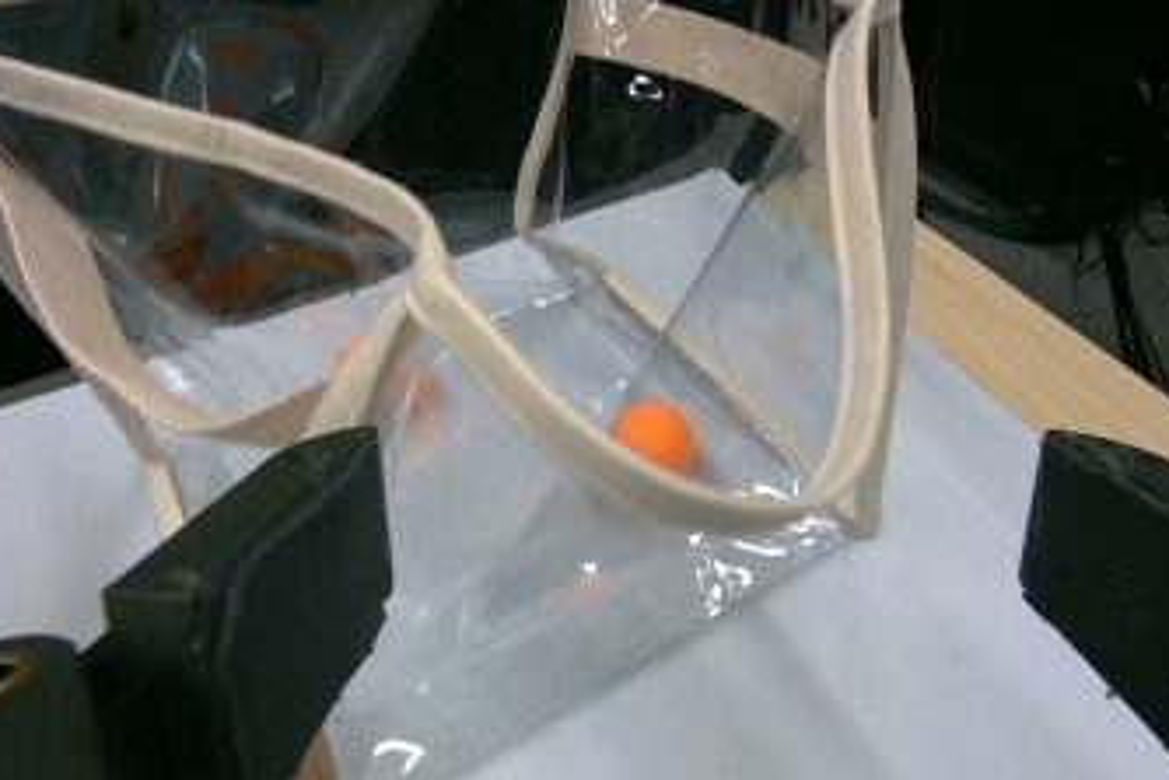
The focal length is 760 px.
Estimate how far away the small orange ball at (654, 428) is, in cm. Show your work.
True size ~ 3.3 cm
Edge pixels: (623, 413), (695, 449)
Size in pixels = sqrt((695 - 623)**2 + (449 - 413)**2) = 80 px
Distance = focal length * true size / size in pixels = 760 * 3.3 / 80 = 31.4 cm
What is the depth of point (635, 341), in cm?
39.7
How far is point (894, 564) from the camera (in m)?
0.307
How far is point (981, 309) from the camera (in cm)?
44.0
